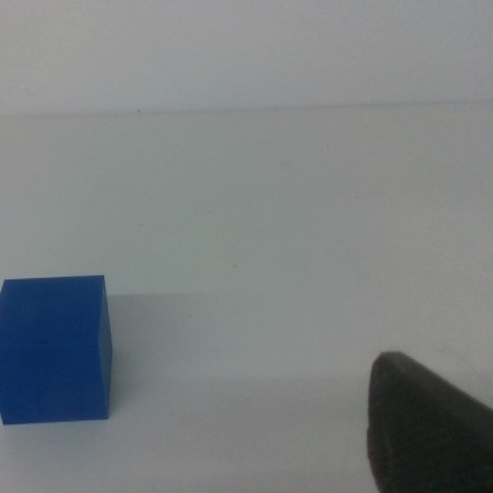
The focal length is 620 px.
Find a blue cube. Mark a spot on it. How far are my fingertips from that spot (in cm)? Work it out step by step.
Where the fingertips would meet: pixel (185, 407), depth ≈ 11.9 cm
Blue cube: pixel (49, 348), depth ≈ 26.8 cm
Ahead = object depth - fingertip depth = 26.8 - 11.9 = 14.9 cm
Right of the fingertips ≈ -5.4 cm
Down from the fingertips ≈ 1.3 cm
Straight-line distance = √(ahead² + right² + down²) = √(14.9² + (-5.4)² + 1.3²) = 15.9 cm
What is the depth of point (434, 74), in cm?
59.7
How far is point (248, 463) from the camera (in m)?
0.274
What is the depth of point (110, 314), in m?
0.363
